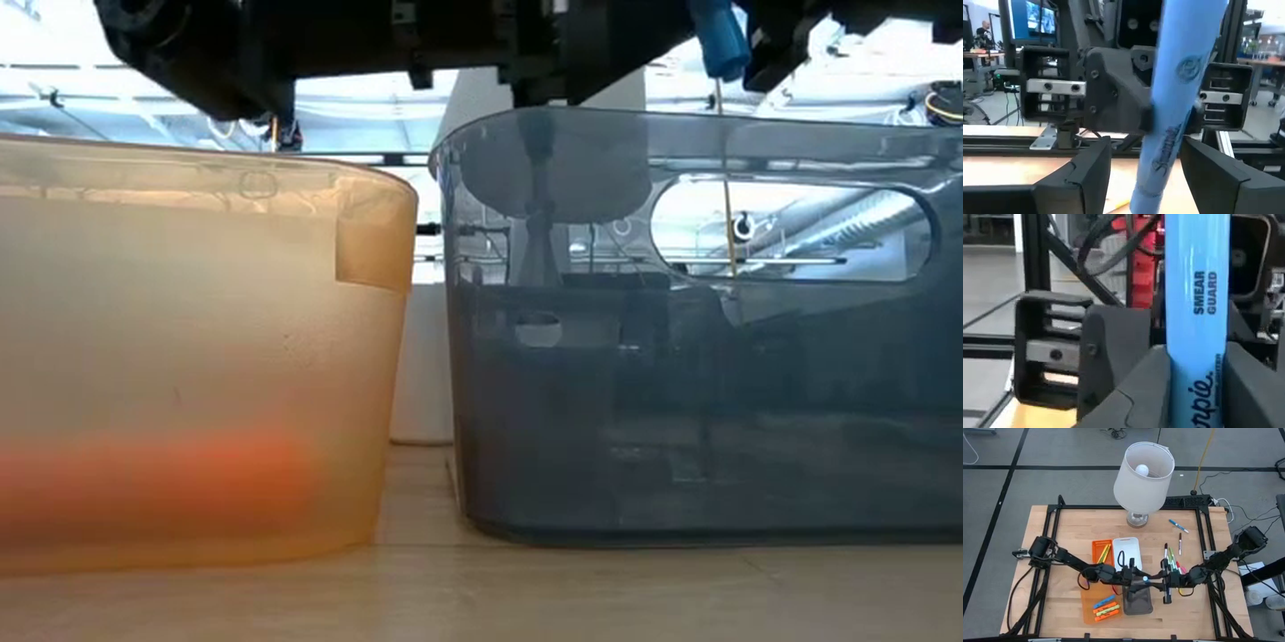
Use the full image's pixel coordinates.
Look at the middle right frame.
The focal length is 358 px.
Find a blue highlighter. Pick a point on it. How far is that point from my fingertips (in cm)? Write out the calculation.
Where the fingertips would meet: pixel (1189, 358), depth ≈ 10.9 cm
Blue highlighter: pixel (1194, 362), depth ≈ 9.2 cm
Ahead = object depth - fingertip depth = 9.2 - 10.9 = -1.7 cm
Right of the fingertips ≈ 0.0 cm
Down from the fingertips ≈ -0.2 cm
Straight-line distance = √(ahead² + right² + down²) = √((-1.7)² + 0.0² + (-0.2)²) = 1.7 cm
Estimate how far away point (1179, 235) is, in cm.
9.2
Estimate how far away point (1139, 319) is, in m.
0.16
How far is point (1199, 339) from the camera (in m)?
0.09
